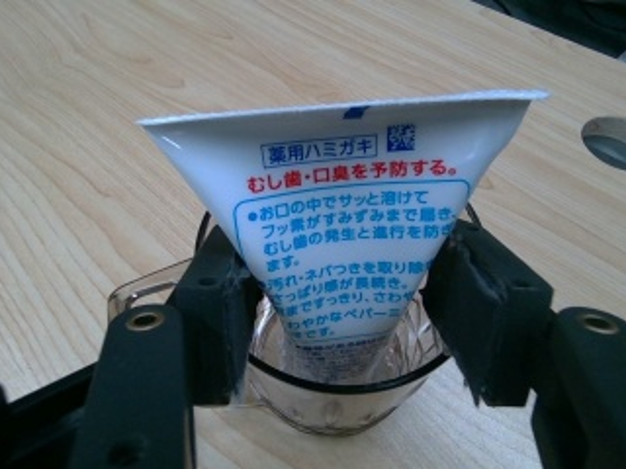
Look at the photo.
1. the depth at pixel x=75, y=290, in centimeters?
Its depth is about 21.7 cm.
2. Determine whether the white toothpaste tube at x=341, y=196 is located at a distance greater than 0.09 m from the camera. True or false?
False
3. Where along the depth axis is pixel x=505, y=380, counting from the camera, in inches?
The camera is 3.1 in from pixel x=505, y=380.
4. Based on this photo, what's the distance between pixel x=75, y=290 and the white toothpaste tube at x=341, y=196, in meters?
Roughly 0.196 m in a straight line.
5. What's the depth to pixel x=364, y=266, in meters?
Around 0.079 m.
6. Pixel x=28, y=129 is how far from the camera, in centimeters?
Approximately 28.2 cm.
